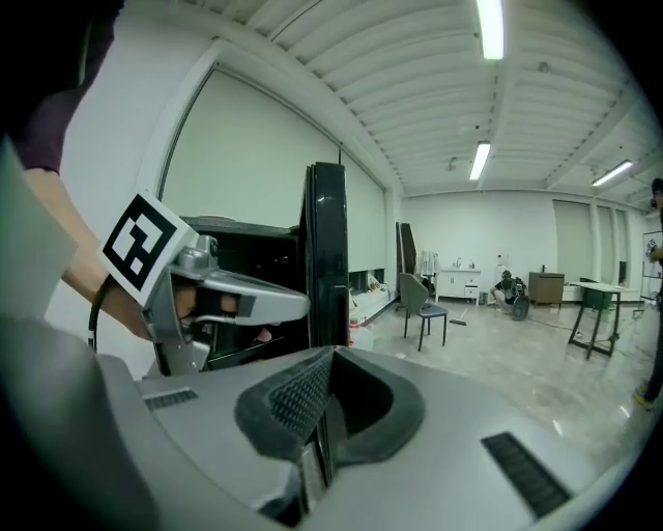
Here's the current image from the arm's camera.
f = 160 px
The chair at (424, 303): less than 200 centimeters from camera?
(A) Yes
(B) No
A

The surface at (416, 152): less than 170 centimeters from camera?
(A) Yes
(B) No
B

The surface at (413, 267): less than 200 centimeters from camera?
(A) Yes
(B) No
B

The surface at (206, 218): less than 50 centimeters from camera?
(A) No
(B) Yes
B

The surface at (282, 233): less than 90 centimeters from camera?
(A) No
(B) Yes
B

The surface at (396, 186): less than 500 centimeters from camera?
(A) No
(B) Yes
B

